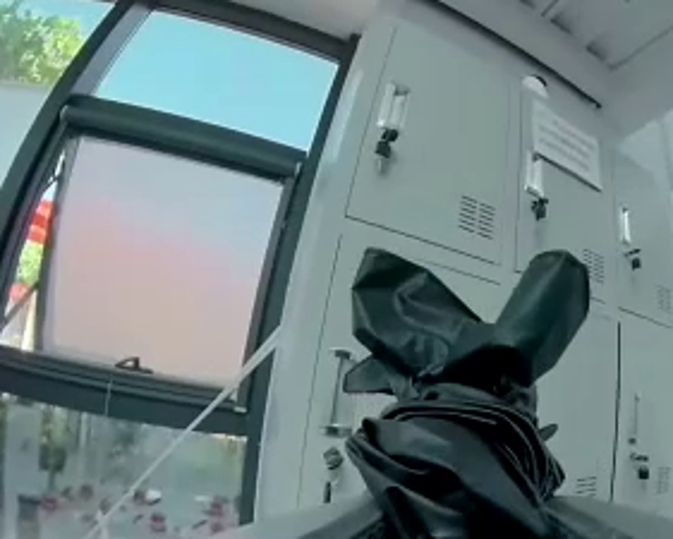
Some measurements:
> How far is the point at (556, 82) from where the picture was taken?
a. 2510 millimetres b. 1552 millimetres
b
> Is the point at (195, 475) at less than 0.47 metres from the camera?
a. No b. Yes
a
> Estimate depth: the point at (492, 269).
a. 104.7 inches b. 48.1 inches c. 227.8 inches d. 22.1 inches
d
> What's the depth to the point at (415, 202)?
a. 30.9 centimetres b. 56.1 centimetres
b
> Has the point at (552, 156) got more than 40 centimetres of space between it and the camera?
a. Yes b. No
a
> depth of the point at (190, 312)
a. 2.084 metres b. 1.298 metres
b
